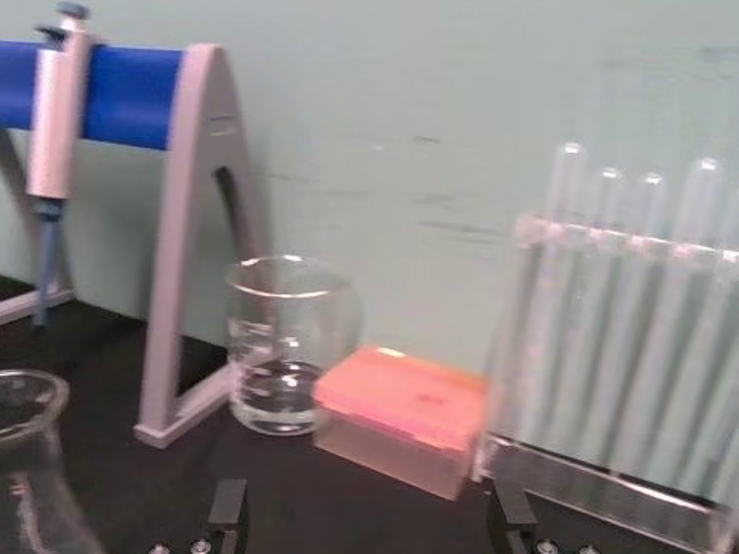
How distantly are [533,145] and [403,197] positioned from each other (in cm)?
10.2

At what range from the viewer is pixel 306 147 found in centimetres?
48.6

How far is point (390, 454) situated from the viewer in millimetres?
408

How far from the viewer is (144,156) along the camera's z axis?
567mm

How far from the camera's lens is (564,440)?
0.447m

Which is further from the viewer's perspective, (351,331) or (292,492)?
(351,331)

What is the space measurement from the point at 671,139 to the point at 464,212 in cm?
13.7

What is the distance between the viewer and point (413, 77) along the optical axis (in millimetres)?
431

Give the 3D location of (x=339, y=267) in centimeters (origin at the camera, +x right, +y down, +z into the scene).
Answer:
(-2.5, -0.7, 50.2)

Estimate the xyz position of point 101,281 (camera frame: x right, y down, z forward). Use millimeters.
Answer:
(-291, 5, 639)

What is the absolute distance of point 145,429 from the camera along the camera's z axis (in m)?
0.421

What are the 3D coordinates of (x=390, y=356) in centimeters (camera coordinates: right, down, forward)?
(1.6, 6.3, 47.4)

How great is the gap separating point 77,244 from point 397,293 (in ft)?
1.238

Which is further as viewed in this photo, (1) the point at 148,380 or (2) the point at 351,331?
(2) the point at 351,331

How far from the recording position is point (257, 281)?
0.478 m

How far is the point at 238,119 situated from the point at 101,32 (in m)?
0.221

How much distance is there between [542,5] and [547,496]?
12.54 inches

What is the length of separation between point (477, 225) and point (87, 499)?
32.0cm

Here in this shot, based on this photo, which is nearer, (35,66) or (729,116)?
(729,116)

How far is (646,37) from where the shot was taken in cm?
36.2

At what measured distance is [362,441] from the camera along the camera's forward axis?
41.5cm
